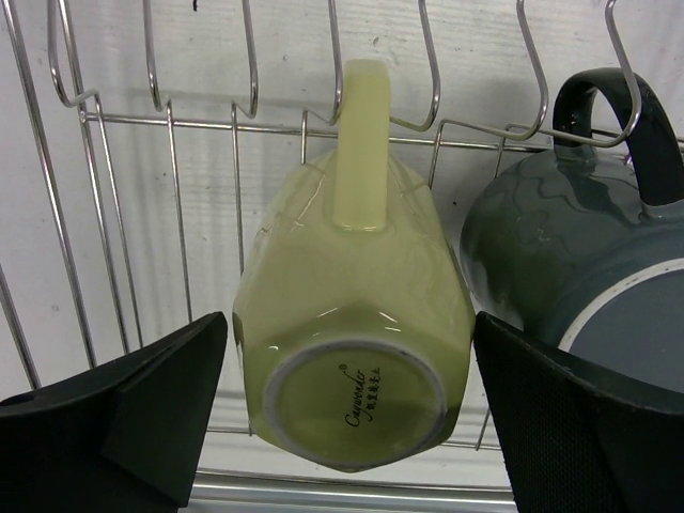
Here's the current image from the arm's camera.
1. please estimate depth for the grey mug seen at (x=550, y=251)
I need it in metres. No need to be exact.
0.13 m
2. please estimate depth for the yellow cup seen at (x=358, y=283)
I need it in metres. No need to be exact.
0.10 m
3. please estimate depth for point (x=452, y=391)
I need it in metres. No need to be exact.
0.11 m
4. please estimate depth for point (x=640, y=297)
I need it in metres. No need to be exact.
0.12 m
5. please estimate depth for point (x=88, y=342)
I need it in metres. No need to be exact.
0.27 m
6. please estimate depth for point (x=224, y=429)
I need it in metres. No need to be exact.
0.30 m
